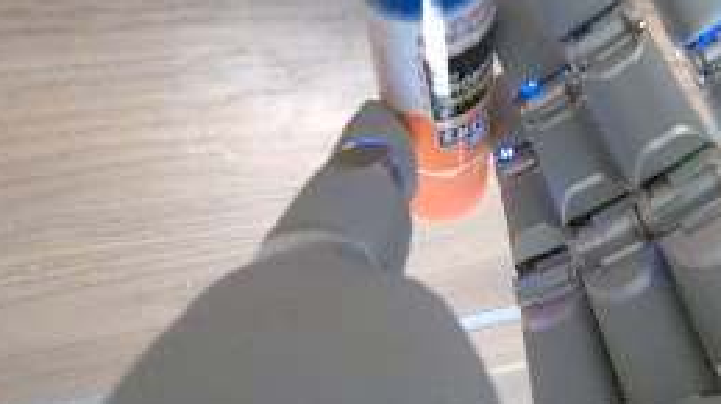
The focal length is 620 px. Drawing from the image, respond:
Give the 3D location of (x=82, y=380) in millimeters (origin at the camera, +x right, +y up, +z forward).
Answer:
(-128, -81, 342)

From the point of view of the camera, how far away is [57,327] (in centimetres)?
29.9

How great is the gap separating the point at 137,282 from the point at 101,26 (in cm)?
12.3

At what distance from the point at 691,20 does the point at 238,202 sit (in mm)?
182

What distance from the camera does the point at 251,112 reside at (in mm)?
217

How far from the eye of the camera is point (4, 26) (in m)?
0.184

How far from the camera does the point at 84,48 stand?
7.55 inches

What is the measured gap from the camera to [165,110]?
0.211 meters

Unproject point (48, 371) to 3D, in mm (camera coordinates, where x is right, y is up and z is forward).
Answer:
(-137, -74, 330)

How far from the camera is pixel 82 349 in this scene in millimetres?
318

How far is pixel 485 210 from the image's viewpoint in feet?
0.925

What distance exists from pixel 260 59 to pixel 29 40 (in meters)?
0.055

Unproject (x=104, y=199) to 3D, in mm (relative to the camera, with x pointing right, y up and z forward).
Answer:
(-81, 0, 240)

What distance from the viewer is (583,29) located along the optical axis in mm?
106

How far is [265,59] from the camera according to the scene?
0.659 feet

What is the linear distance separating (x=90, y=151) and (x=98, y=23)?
0.159 feet
